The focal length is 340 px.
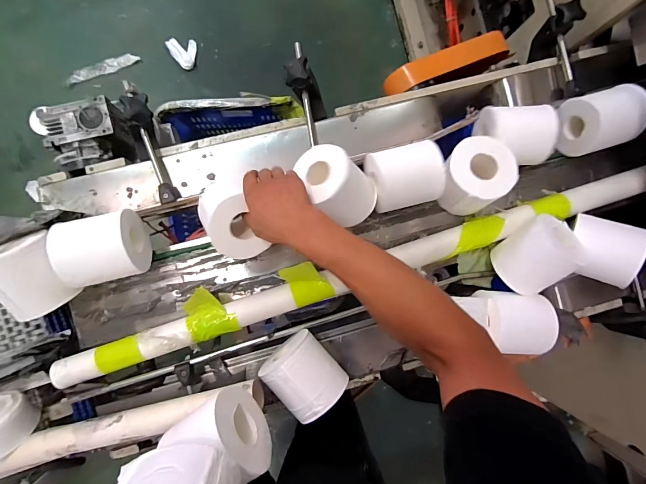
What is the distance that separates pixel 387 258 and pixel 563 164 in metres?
0.491

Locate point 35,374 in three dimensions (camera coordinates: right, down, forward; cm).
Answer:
(-50.2, 23.1, 59.9)

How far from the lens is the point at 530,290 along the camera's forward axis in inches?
22.48

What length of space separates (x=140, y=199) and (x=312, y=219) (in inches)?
13.94

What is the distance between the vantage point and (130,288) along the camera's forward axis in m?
0.604

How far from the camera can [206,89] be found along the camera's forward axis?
1.385 m

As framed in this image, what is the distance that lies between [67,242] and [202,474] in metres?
0.383

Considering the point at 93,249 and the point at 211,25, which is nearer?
the point at 93,249

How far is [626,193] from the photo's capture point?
620 mm

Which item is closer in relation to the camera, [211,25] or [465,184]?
[465,184]

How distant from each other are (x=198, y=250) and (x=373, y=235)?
32.0 cm

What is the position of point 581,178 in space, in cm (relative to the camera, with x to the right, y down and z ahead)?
(50.0, -12.3, 66.3)

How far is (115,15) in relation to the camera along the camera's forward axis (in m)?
1.314

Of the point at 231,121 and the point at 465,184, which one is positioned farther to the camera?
the point at 231,121

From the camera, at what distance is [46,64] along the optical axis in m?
1.308

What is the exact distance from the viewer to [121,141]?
2.185ft

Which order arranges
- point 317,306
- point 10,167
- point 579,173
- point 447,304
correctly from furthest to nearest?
1. point 10,167
2. point 317,306
3. point 579,173
4. point 447,304

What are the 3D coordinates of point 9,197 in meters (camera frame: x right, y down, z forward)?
(-1.222, -0.174, 1.338)

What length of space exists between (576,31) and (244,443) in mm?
906

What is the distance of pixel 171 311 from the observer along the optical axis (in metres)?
0.607

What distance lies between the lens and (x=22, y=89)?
4.268 feet

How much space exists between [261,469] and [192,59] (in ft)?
4.674

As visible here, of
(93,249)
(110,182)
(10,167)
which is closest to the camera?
(93,249)
